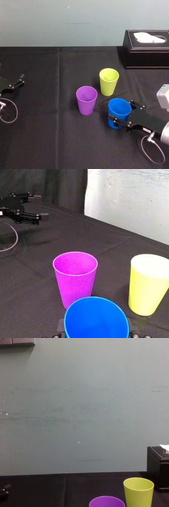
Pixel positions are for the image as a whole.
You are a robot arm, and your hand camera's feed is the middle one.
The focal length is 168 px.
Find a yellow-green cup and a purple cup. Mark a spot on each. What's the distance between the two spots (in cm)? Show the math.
Yellow-green cup: pixel (151, 284), depth ≈ 21.8 cm
Purple cup: pixel (74, 277), depth ≈ 21.2 cm
Difference in the image plane ≈ 9.9 cm
Depth difference = 21.8 - 21.2 = 0.6 cm
Straight-line distance = √(difference in the image plane² + depth difference²) = √(9.9² + 0.6²) = 9.9 cm
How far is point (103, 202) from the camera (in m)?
0.92
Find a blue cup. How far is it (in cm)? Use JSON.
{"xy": [94, 321], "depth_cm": 18.2}
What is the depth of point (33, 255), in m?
0.41
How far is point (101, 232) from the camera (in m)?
0.54
